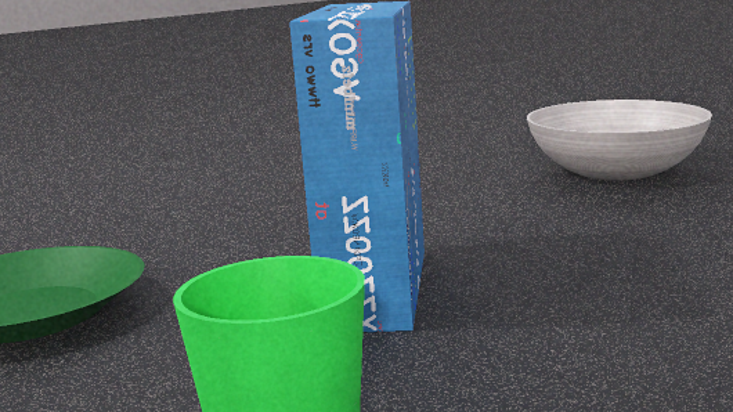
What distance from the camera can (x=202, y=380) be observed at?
37.9 cm

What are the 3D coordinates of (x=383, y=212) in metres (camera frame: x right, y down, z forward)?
(0.011, 0.004, 0.592)

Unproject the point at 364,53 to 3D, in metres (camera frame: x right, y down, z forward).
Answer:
(-0.001, -0.093, 0.566)

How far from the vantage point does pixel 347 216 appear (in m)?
0.596

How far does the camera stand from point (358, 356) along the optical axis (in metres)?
0.390

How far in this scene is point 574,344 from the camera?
57.1 cm

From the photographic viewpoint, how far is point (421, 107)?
58.03 inches

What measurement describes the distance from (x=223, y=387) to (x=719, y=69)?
1.525 metres

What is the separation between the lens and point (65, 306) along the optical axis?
700 millimetres

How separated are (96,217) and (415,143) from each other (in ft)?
1.295

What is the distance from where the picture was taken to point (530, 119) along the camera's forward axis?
99.7 cm

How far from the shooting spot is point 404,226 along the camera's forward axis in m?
0.593
